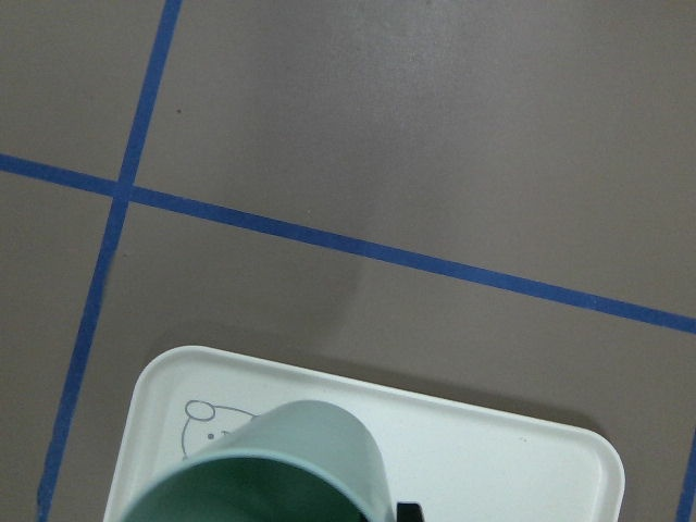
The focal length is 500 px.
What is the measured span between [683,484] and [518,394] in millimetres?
130

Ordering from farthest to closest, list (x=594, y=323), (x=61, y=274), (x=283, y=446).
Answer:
(x=594, y=323) > (x=61, y=274) > (x=283, y=446)

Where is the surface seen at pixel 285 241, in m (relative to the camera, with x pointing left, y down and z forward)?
(0.040, -0.011, 0.316)

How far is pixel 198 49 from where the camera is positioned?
31.3cm

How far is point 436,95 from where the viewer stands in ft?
1.057

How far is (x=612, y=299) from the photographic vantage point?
32.9cm

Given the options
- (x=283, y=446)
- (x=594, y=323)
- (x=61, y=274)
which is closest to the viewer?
(x=283, y=446)

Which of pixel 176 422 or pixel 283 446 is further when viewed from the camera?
pixel 176 422

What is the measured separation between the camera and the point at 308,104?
0.317m

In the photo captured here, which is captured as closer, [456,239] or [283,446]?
[283,446]

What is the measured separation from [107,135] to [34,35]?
7.6cm

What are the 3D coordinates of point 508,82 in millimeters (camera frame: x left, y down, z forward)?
(-104, -115, 325)

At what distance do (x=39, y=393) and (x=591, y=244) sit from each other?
1.184 ft

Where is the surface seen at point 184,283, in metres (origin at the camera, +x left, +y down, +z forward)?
(0.102, 0.015, 0.312)

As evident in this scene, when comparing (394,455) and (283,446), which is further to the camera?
(394,455)

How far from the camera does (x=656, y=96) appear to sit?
0.331 meters

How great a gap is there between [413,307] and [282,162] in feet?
0.407

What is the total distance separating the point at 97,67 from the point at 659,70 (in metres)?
0.362

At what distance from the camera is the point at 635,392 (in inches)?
13.00

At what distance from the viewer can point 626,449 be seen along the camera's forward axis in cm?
33.0

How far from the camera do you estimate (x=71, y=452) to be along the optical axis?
30.8 centimetres

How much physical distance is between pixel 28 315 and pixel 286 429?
21.2cm

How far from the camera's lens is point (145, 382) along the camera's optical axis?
11.75 inches
